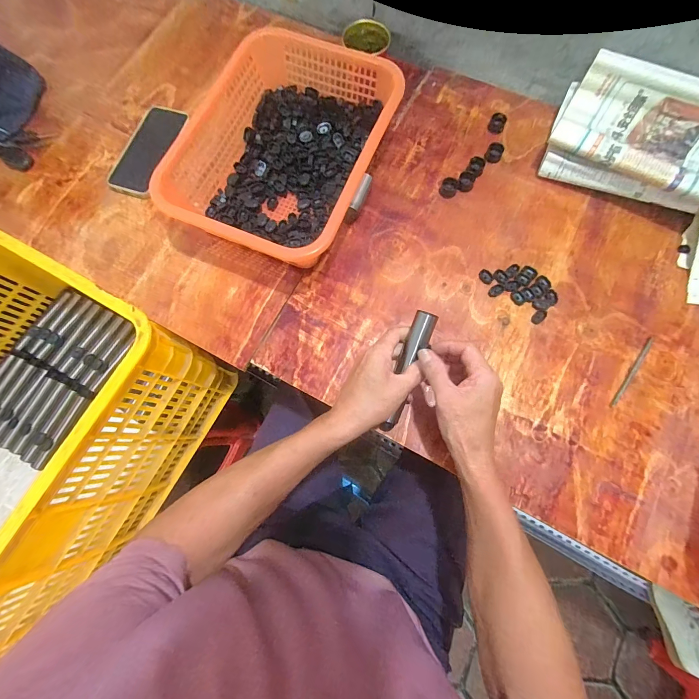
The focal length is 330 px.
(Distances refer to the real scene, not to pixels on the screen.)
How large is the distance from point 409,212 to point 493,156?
0.168m

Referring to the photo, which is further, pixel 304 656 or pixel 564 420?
pixel 564 420

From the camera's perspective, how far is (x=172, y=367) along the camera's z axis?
1.596ft

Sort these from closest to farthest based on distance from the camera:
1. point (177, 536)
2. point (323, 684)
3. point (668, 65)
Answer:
point (323, 684) → point (177, 536) → point (668, 65)

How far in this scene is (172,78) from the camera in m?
0.591

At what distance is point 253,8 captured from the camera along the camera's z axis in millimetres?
622

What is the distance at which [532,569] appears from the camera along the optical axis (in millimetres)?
319

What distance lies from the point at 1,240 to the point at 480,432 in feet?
2.130

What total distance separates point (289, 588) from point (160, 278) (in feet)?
1.454

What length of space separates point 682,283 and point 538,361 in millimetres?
236

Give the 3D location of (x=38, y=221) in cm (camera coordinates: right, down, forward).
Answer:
(-49.2, -20.2, 52.9)

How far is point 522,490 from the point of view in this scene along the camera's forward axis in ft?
1.343

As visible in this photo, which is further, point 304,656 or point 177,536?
point 177,536

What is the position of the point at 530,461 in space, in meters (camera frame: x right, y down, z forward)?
(0.226, 0.139, 0.417)

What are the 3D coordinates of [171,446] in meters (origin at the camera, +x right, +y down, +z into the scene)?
(-0.302, 0.164, 0.569)

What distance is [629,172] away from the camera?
461 mm

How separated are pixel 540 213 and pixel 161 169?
538mm

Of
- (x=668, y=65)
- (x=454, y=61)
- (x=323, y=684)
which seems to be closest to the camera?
(x=323, y=684)

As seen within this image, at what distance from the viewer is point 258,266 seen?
1.640ft

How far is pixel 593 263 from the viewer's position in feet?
1.578

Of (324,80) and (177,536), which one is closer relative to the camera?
(177,536)

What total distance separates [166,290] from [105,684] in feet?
1.418

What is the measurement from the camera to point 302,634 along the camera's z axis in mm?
268
